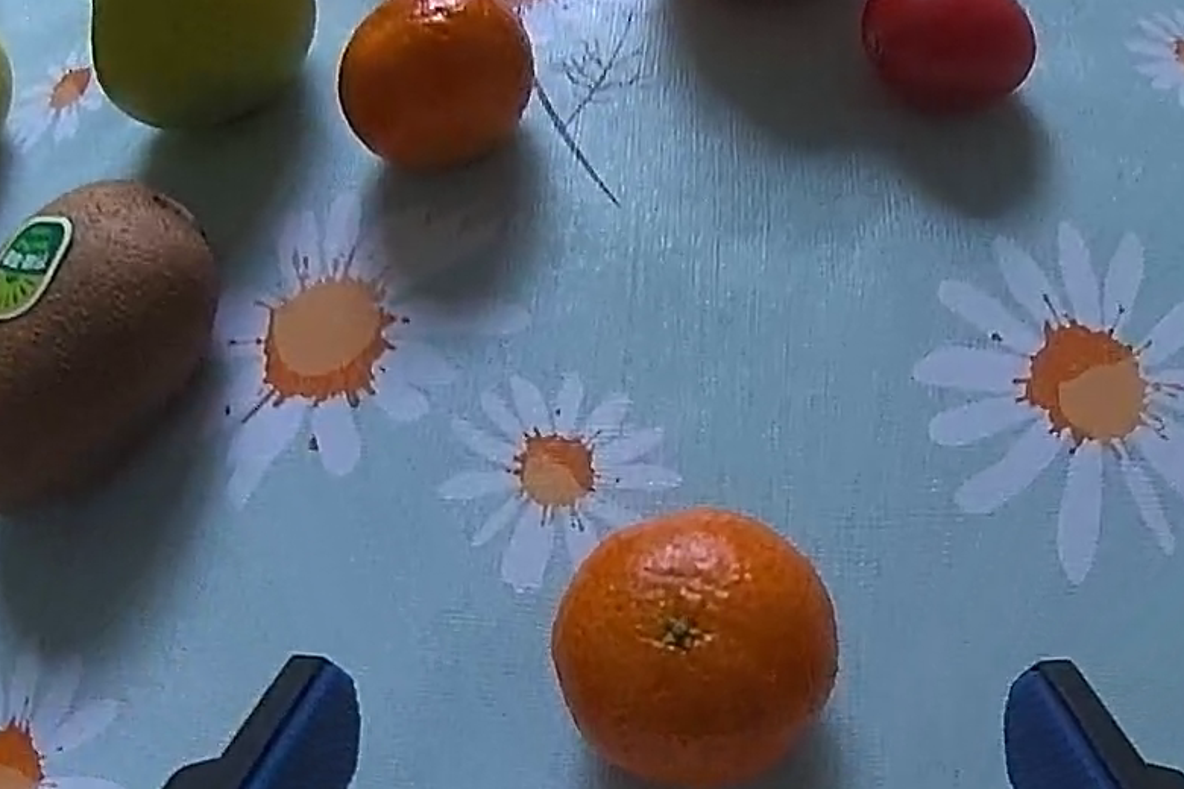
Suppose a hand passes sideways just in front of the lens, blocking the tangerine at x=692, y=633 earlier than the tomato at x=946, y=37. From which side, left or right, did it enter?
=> left
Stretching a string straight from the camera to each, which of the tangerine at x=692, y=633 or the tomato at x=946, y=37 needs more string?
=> the tomato
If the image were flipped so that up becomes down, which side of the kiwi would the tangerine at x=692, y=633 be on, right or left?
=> right
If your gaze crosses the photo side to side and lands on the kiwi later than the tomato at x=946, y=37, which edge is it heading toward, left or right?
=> left
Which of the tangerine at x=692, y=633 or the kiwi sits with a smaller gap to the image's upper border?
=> the kiwi
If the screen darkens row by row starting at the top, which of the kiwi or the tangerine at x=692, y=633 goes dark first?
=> the kiwi
